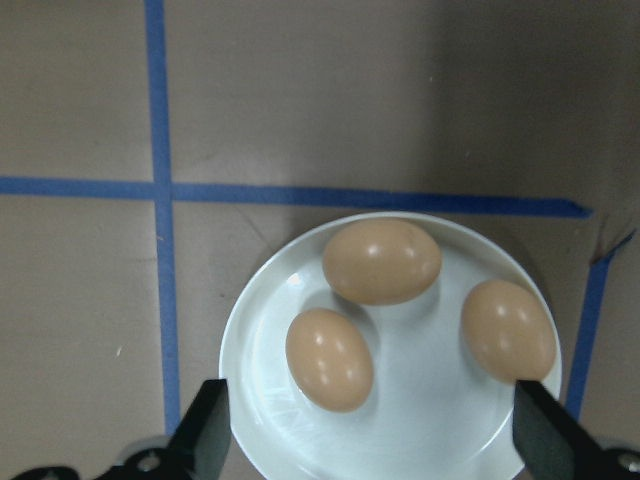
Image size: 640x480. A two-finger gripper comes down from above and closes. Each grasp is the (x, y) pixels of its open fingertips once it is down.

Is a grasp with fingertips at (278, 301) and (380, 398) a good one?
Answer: Yes

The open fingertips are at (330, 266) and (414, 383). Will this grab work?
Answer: No

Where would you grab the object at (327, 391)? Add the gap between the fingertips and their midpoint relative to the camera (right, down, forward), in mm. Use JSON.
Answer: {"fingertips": [[288, 387], [372, 314]], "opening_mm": 64, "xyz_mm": [3, 61, 254]}

